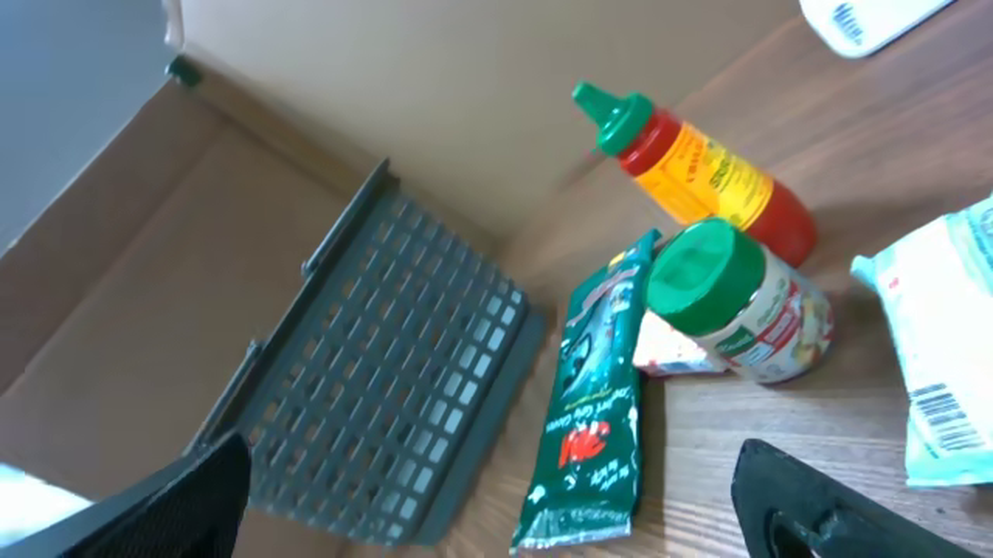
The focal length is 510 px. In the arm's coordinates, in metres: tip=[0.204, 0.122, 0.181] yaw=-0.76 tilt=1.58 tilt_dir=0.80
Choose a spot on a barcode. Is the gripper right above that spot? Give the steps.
Barcode: at (936, 406)
Going straight down, the gripper lands: below the image
Error right in the image: about 0.056 m
Error up in the image: about 0.079 m
Image right, in the arm's axes = (cos(yaw), sin(yaw)) = (cos(-0.76), sin(-0.76)) = (0.725, -0.689)
Image up, in the arm's axes = (-sin(yaw), cos(yaw)) = (0.689, 0.725)
Move = error right * image right + error up * image up = 0.056 * (0.725, -0.689) + 0.079 * (0.689, 0.725) = (0.095, 0.019) m
Goal = tip + move = (0.204, 0.122) + (0.095, 0.019) = (0.299, 0.141) m
Distance to move = sqrt(0.095^2 + 0.019^2) = 0.097 m
Lined up (within 0.02 m)? 0.097 >= 0.02, so no
